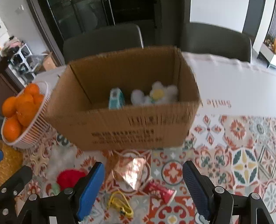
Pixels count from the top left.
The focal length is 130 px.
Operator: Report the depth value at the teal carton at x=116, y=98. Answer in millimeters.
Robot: 302 mm.
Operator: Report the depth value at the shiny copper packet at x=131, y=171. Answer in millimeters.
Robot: 239 mm.
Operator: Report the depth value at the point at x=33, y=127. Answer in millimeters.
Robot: 293 mm.
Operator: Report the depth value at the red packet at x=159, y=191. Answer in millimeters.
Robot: 215 mm.
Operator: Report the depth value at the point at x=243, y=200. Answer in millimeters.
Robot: 51 mm.
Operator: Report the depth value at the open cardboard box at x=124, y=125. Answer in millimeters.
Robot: 192 mm.
